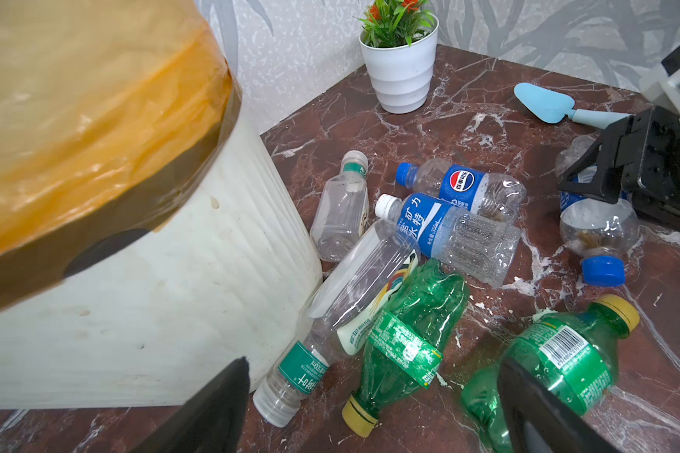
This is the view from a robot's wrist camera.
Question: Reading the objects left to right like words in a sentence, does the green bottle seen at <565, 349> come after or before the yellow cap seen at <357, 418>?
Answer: after

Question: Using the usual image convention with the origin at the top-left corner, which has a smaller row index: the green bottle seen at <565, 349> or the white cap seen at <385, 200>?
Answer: the white cap

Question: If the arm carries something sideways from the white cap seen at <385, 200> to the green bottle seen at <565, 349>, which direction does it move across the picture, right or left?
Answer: right

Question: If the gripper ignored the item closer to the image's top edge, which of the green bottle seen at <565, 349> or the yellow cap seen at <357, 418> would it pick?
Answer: the yellow cap

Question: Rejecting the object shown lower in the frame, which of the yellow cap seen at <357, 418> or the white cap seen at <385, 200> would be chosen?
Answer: the white cap

